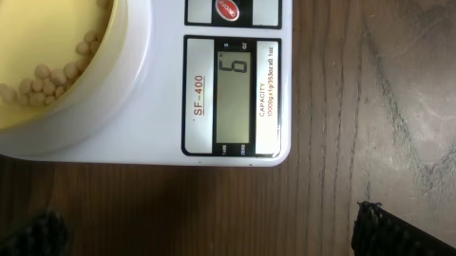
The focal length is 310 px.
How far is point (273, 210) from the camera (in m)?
0.187
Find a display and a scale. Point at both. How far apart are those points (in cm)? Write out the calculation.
Display: pixel (233, 61), depth ≈ 17.6 cm
Scale: pixel (188, 106), depth ≈ 17.4 cm
Offset in the image plane ≈ 3.6 cm
Depth offset = 17.6 − 17.4 = 0.2 cm
Total distance = √(offset in the image plane² + depth offset²) = √(3.6² + 0.2²) = 3.6 cm
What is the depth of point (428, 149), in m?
0.183
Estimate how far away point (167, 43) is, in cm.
17.6
